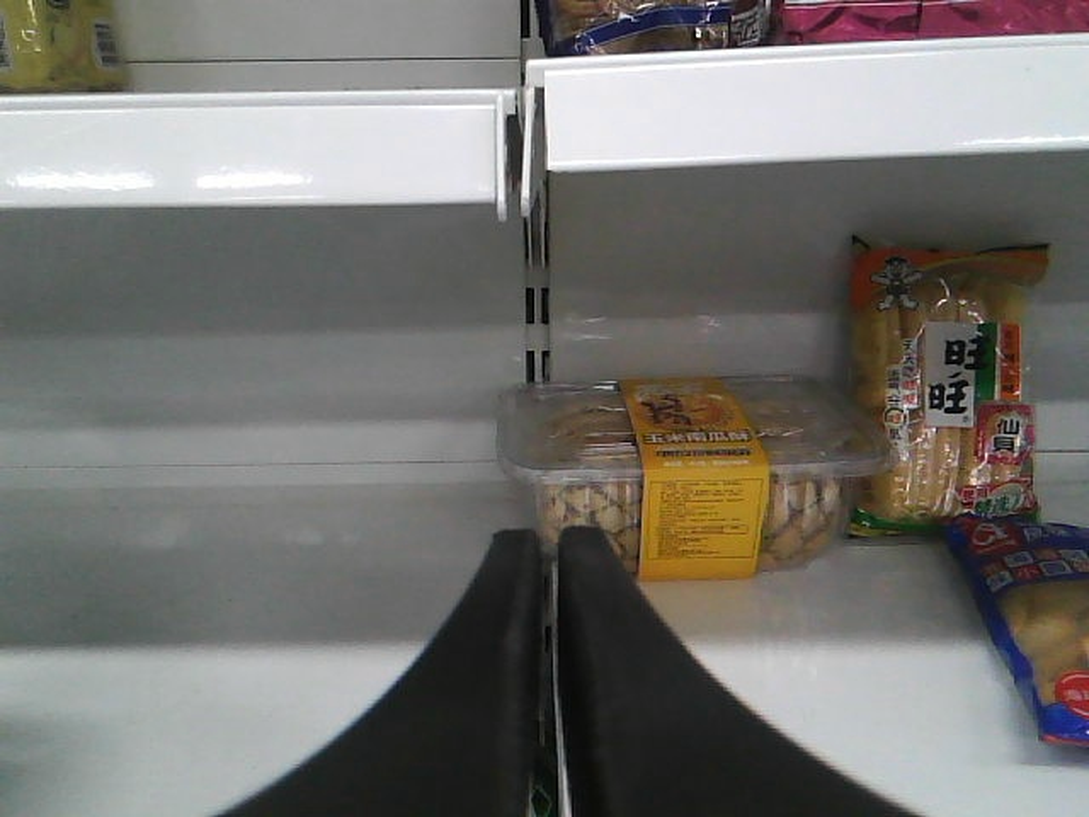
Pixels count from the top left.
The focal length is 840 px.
A grasp on the yellow label requires a jaw opening of about 7.2 centimeters.
Seen from the camera, the yellow label lies at a depth of 48.7 centimeters.
